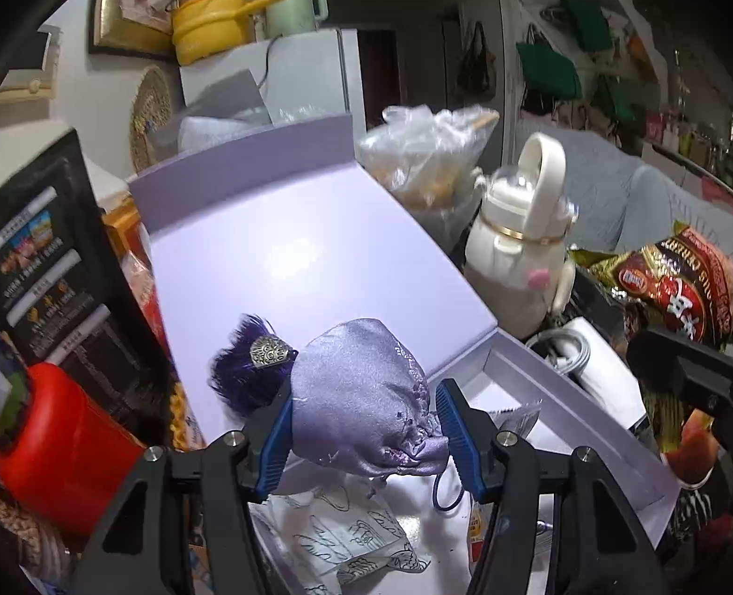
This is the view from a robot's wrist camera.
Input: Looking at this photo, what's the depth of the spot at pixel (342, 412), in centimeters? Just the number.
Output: 9.1
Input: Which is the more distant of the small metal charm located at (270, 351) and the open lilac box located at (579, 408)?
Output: open lilac box
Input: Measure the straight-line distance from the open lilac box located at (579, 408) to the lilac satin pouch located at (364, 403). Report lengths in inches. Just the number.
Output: 7.0
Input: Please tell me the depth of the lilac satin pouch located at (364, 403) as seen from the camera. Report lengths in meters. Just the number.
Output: 0.093
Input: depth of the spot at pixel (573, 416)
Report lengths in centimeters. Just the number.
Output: 16.5
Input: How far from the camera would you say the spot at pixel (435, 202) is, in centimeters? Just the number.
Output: 30.9
